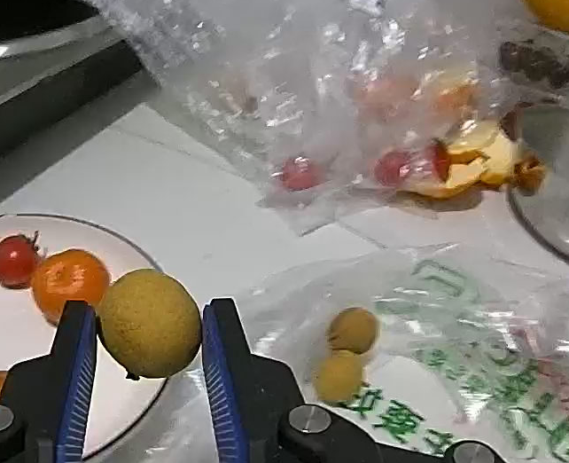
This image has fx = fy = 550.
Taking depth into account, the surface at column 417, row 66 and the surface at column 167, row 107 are 24.6 cm apart.
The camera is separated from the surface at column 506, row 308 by 26.6 cm.
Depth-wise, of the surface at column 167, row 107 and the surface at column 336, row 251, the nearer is the surface at column 336, row 251.
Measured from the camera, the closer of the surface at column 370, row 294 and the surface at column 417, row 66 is the surface at column 370, row 294.
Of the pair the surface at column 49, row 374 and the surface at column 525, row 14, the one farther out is the surface at column 525, row 14.
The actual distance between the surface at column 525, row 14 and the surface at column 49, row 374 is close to 63.6 cm.
